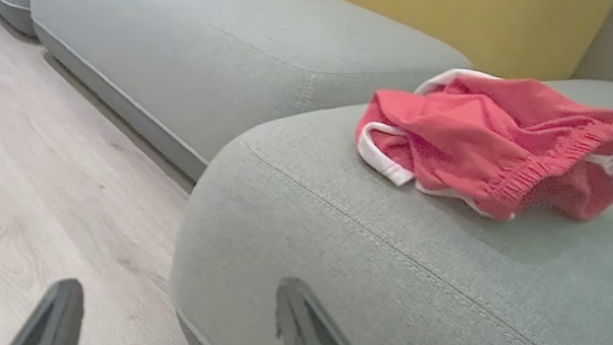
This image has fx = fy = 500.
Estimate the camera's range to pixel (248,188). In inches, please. Estimated at 19.6 in.
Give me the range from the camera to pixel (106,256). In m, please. I'd estimate 0.791 m.
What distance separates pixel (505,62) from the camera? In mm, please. That's 1165 mm.
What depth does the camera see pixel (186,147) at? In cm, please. Looks like 97.0 cm.
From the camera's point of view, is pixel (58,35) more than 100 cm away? Yes.
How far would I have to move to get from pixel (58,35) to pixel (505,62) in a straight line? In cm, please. Straight line: 114.0 cm.
